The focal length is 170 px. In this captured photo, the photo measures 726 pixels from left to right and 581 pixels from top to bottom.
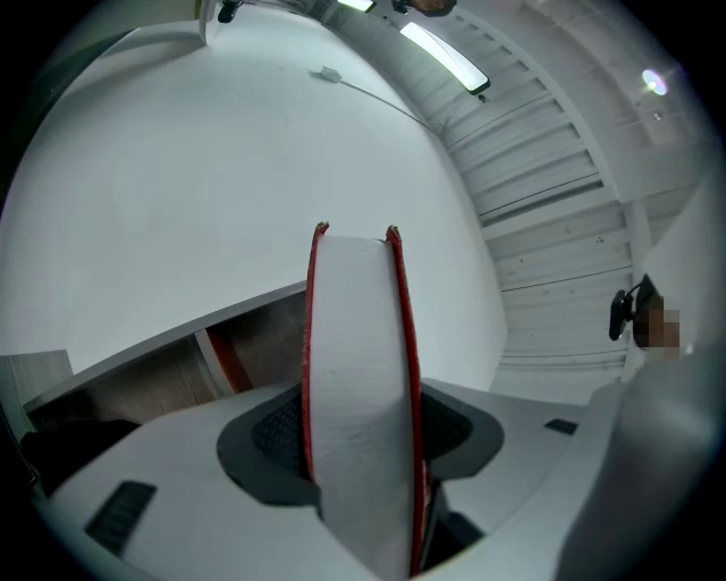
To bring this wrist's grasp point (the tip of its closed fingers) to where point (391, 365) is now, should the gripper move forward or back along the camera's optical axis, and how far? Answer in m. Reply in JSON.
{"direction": "back", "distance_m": 0.024}

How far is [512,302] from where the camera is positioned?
4.282 ft

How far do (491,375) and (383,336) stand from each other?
1337 millimetres

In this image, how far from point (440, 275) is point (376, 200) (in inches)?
15.12

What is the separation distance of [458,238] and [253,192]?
3.140 feet

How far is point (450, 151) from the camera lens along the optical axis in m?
1.30

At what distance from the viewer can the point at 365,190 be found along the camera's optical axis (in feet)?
1.59

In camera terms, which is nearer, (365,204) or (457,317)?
(365,204)

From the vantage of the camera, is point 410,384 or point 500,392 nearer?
point 410,384

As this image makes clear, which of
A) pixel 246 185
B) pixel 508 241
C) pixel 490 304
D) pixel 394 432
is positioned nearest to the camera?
pixel 394 432

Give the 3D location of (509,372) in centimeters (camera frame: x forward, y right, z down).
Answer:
(141.4, 159.8, 89.6)

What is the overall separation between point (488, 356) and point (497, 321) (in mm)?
381

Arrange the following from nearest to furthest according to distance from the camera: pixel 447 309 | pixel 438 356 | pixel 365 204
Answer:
pixel 365 204 < pixel 438 356 < pixel 447 309

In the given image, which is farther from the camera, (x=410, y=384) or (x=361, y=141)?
(x=361, y=141)

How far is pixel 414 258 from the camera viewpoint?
0.56 m

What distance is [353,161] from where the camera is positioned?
0.48 m

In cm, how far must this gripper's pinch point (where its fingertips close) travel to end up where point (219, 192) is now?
40.6

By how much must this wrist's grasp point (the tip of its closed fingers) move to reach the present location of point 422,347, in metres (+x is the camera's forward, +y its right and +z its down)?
(0.404, 0.183, 0.130)

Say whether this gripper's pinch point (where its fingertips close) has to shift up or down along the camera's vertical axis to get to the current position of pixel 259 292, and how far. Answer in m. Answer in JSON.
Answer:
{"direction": "up", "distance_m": 0.050}

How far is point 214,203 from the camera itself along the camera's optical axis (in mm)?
246

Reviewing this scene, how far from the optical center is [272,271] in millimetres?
296

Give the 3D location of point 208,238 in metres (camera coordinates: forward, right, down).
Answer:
(0.236, -0.273, -0.091)

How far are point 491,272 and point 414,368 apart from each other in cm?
153.6

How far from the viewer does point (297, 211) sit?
344mm

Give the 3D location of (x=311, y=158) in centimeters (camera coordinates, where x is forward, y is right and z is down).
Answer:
(38.8, -13.9, -35.9)

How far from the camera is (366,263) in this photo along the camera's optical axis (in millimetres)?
100

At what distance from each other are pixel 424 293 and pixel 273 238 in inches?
18.79
